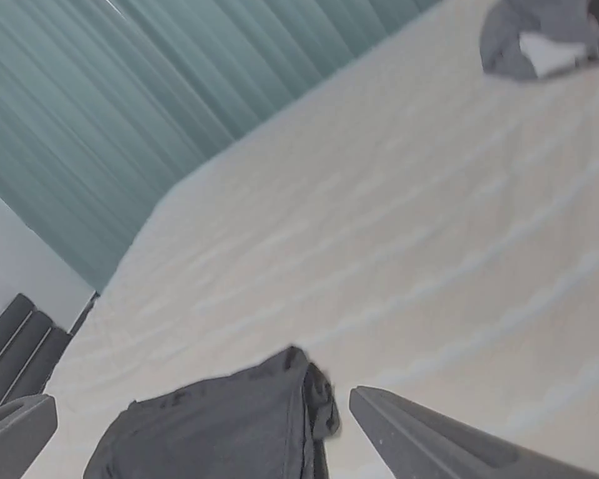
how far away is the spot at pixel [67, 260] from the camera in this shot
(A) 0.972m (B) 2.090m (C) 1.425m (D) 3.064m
(B)
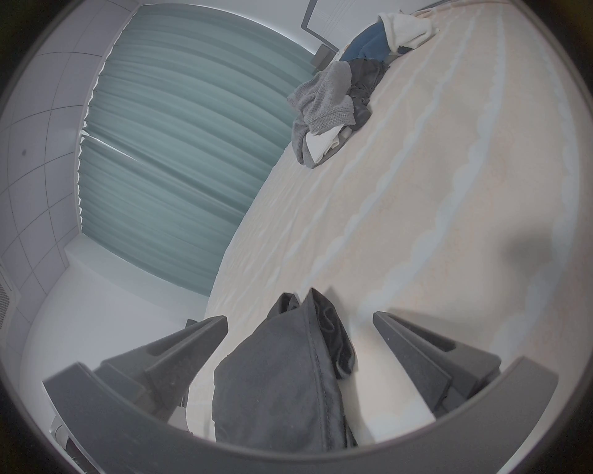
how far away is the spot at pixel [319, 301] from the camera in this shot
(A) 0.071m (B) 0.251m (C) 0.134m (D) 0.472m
(C)
